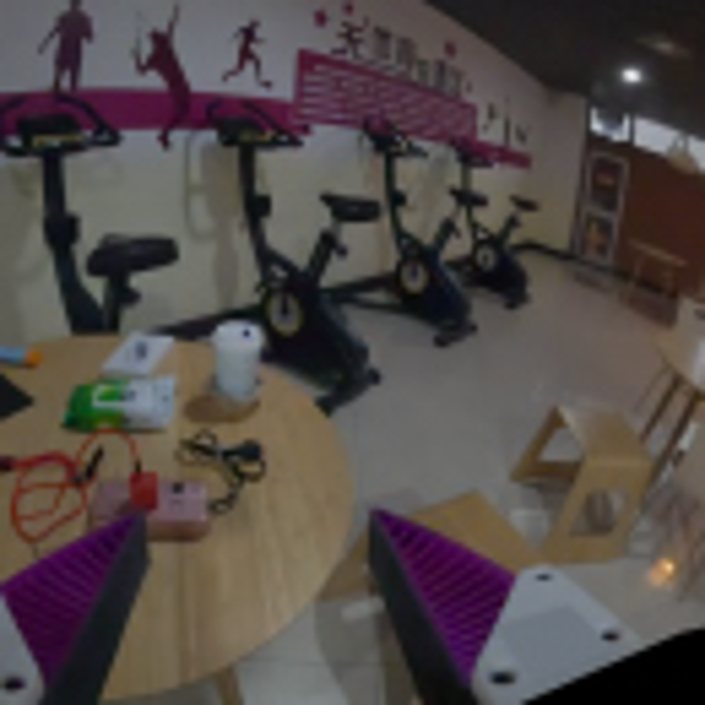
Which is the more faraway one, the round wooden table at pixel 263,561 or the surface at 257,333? Probably the surface at 257,333.
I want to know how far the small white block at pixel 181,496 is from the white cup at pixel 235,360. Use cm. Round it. It's about 28 centimetres.
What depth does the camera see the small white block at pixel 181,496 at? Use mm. About 600 millimetres.
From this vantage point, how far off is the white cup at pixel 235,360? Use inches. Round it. The camera is 32 inches from the white cup at pixel 235,360.
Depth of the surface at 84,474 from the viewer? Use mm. Its depth is about 618 millimetres.
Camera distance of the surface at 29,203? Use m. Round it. Around 1.79 metres.
